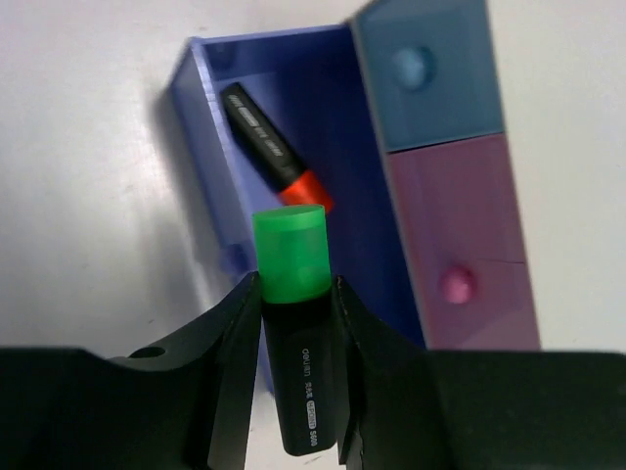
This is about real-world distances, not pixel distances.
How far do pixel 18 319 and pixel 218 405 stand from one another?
0.20 m

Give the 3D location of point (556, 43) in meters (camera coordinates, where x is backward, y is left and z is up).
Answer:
(-0.161, -0.103, 0.084)

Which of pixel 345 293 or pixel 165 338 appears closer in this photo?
pixel 165 338

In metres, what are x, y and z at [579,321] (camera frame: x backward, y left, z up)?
(-0.187, -0.131, -0.040)

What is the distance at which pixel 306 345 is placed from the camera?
134 millimetres

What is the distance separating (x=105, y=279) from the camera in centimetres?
22.7

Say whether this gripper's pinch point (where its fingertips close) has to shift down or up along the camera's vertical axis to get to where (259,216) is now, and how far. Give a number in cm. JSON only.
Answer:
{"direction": "up", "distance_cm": 2.5}

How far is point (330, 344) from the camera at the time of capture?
13.6 centimetres

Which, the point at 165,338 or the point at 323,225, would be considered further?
the point at 323,225

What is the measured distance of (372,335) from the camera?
0.09 m

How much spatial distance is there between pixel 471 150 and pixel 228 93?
0.498 feet

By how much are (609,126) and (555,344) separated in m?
0.11

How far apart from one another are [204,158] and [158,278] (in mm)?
82

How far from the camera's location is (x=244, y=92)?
0.24 meters

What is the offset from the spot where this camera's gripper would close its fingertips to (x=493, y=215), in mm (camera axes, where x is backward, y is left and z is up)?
(-23, -88, 28)

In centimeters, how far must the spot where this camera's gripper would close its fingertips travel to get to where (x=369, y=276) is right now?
17.6

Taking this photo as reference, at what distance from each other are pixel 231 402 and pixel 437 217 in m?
0.15

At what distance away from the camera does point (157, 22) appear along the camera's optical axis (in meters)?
0.23

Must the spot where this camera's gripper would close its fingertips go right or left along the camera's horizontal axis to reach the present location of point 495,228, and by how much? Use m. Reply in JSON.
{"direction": "right", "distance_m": 0.089}

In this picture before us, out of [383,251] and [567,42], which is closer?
[567,42]

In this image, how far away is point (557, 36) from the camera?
0.16 m

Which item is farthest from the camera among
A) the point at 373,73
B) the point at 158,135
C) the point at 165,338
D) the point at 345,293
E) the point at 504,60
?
the point at 158,135

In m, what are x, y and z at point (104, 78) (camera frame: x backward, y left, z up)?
(-0.219, 0.121, 0.094)

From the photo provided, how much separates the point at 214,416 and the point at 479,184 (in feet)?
0.49

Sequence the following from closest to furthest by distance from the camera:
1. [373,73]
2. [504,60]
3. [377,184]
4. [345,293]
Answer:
[345,293]
[504,60]
[373,73]
[377,184]

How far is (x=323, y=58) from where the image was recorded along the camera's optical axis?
10.14 inches

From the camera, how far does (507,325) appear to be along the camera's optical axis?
18.9 centimetres
